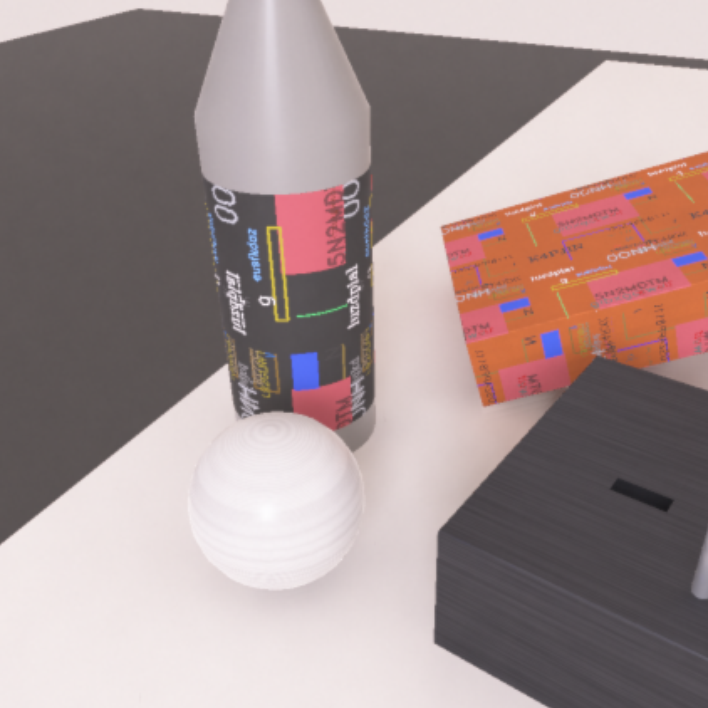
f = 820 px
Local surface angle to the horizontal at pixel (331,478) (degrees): 51 degrees
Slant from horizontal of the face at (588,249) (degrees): 15 degrees
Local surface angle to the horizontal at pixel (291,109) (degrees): 66 degrees
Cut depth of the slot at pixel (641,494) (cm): 0.5cm
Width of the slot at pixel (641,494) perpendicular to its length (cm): 0.6cm
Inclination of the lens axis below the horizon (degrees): 32 degrees
